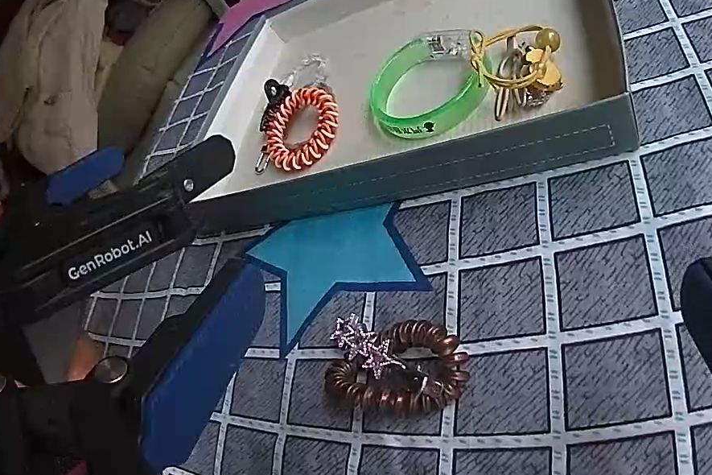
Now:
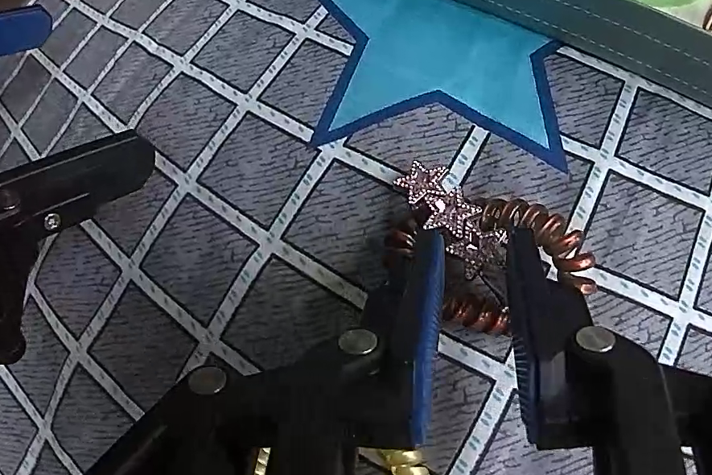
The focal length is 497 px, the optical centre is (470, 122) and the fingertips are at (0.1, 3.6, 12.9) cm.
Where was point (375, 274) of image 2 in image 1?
[344, 416]
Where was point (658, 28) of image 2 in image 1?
[451, 152]
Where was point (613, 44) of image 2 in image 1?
[431, 181]
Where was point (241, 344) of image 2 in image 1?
out of view
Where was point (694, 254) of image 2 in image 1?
[545, 292]
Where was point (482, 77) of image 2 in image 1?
[358, 257]
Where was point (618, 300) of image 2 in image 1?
[499, 356]
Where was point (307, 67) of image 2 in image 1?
[260, 310]
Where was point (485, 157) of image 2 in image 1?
[379, 310]
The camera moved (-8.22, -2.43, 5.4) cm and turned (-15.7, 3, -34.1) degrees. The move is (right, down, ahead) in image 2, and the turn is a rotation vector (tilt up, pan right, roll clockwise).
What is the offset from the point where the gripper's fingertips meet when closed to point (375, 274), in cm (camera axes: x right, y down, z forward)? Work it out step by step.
Same point in image 1: (344, 416)
Lens distortion: too large to triangulate
Depth by eye ~ 14.6 cm
Right of the camera ~ -2.9 cm
Down from the camera ~ 4.7 cm
Offset = (right, down, depth) - fingertips = (-2.9, 4.7, 14.6) - (0.1, 3.6, 12.9) = (-3.0, 1.1, 1.7) cm
If I closed now, would that point be between the fingertips? maybe
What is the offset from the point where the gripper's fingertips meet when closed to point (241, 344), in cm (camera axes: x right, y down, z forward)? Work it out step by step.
Same point in image 1: out of view, so can't triangulate
Depth by eye ~ 13.1 cm
Right of the camera ~ -7.1 cm
Down from the camera ~ 6.9 cm
Offset = (right, down, depth) - fingertips = (-7.1, 6.9, 13.1) - (0.1, 3.6, 12.9) = (-7.2, 3.3, 0.2) cm
If I closed now, would that point be between the fingertips? no
